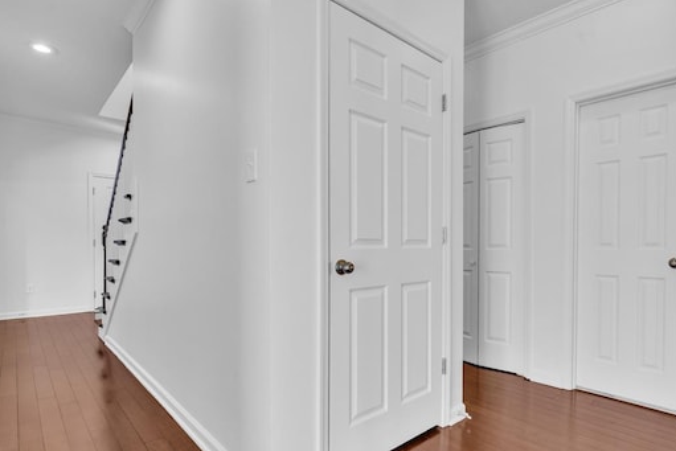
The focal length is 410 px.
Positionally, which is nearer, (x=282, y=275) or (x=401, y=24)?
(x=282, y=275)

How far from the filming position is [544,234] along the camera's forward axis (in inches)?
112

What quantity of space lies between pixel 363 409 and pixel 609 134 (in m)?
2.35

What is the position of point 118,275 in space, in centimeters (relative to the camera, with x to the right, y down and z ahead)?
(-190, 44, 362)

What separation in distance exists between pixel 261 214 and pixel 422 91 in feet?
3.73

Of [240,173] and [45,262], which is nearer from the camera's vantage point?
[240,173]

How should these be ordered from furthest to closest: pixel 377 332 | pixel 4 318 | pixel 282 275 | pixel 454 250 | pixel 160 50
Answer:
pixel 4 318
pixel 160 50
pixel 454 250
pixel 377 332
pixel 282 275

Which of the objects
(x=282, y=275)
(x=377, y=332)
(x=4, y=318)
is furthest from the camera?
(x=4, y=318)

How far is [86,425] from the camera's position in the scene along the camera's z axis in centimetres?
225

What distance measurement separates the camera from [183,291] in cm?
231

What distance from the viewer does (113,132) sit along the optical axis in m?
6.21

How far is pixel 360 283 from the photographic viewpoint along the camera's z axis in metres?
1.77

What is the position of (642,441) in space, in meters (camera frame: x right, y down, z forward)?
(1.56, 1.10, 1.96)

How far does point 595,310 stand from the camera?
2633 mm

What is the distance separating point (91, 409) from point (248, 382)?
4.77ft

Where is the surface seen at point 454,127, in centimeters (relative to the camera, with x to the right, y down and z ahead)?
(65, -54, 229)

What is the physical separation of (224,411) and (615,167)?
2.73m

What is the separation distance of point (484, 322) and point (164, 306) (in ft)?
7.79

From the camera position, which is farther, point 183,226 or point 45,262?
point 45,262

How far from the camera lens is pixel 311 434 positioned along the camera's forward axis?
1573mm

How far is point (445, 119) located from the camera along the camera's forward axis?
2.24 m

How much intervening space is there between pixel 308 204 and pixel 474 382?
207cm

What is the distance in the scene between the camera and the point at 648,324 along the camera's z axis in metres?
2.40
